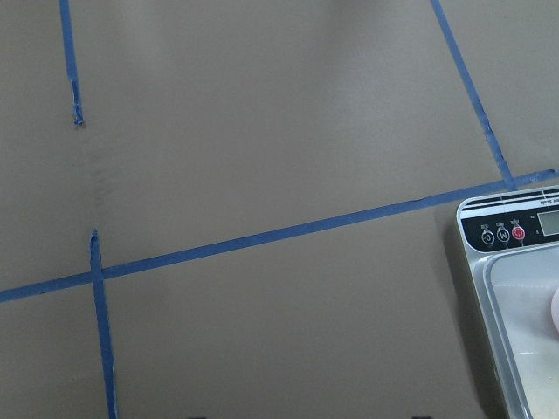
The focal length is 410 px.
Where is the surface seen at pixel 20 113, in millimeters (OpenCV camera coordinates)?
(-255, -97, 399)

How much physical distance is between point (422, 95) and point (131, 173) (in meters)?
0.30

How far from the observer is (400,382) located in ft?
1.15

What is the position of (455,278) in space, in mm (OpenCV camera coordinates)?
(162, 61, 375)

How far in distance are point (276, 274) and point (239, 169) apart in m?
0.11

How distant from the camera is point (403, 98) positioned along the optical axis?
42.2cm

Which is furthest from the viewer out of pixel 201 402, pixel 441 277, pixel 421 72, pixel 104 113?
pixel 421 72

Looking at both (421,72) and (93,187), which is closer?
(93,187)

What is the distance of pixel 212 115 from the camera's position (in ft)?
1.34

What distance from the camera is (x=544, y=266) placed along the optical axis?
345 mm

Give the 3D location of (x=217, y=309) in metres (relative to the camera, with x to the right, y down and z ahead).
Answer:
(-0.055, 0.086, 0.359)

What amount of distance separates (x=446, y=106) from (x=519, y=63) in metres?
0.10

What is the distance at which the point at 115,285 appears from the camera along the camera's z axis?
36.1cm

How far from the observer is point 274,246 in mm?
376

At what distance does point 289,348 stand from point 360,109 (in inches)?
9.61

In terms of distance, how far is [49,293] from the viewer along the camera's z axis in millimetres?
356

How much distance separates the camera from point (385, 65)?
16.95 inches

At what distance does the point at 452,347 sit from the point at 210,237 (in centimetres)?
23.9

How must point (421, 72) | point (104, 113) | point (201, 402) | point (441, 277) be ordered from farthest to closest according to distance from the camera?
point (421, 72)
point (104, 113)
point (441, 277)
point (201, 402)

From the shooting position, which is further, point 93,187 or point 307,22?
point 307,22

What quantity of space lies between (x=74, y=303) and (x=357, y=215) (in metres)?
0.27

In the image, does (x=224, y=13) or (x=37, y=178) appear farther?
(x=224, y=13)

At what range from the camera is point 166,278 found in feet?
1.20
